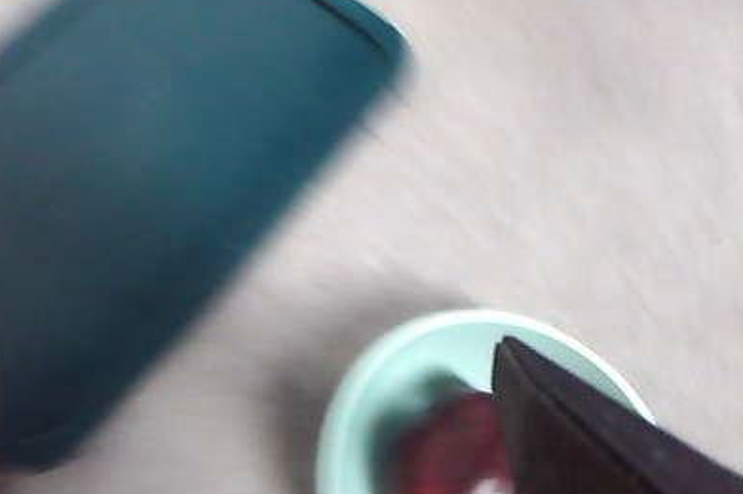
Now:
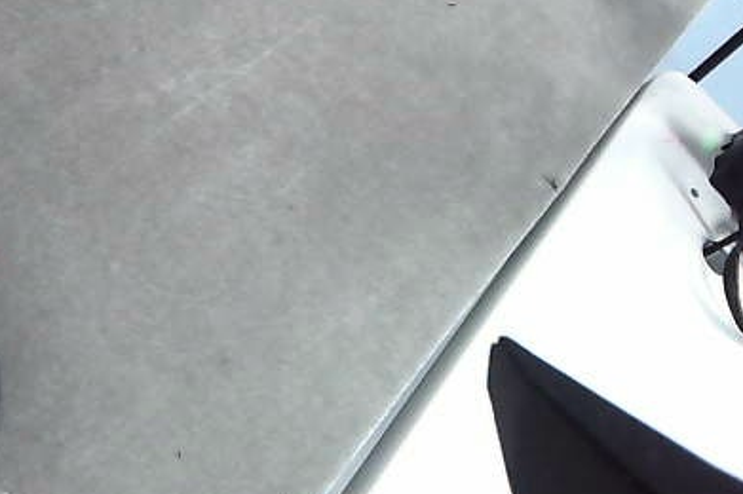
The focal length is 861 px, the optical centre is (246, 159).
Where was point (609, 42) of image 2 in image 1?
out of view
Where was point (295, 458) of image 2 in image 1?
out of view
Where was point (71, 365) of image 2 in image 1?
out of view
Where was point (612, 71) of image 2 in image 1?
out of view
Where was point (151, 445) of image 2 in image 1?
out of view
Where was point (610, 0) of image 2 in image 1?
out of view
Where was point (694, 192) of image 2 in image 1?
out of view
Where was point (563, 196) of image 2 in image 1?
out of view
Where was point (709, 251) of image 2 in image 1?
out of view
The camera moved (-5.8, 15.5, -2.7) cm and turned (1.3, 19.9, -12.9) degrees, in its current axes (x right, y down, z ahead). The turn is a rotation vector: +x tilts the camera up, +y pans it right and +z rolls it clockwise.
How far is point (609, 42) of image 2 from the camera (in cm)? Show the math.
In image 1: out of view, so can't triangulate
Estimated depth ≈ 50.6 cm
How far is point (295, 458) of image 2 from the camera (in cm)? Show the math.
In image 1: out of view, so can't triangulate
Estimated depth ≈ 32.0 cm
